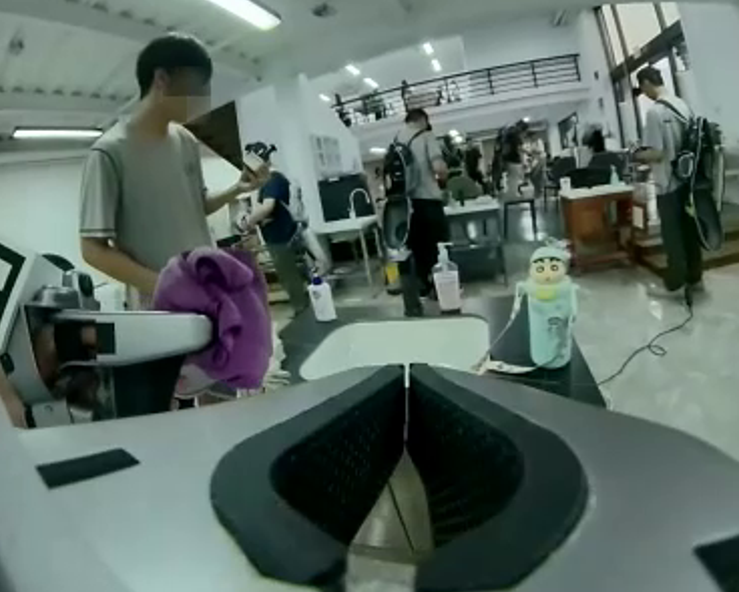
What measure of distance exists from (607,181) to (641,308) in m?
1.379

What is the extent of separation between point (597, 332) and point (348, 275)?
99.87 inches

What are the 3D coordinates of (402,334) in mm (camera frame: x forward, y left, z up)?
(825, -87, -103)

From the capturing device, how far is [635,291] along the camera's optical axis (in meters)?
1.885

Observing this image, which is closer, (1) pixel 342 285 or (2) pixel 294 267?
(2) pixel 294 267

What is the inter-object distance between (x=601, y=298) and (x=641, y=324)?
0.471 meters

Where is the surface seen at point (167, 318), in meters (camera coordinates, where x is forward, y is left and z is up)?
(0.183, 0.127, -0.019)

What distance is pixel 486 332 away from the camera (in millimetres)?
723

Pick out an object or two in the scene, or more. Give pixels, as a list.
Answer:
- bystander [155,207]

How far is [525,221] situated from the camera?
10.130 ft

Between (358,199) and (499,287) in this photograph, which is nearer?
(499,287)

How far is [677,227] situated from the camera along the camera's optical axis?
4.680 feet

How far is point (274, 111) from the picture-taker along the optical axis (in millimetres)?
3218

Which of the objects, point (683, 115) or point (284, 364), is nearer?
point (284, 364)

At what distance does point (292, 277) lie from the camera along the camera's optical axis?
2.747 metres

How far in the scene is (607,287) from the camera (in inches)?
82.06

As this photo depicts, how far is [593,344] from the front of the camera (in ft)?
5.211

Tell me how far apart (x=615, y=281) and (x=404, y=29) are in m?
3.125
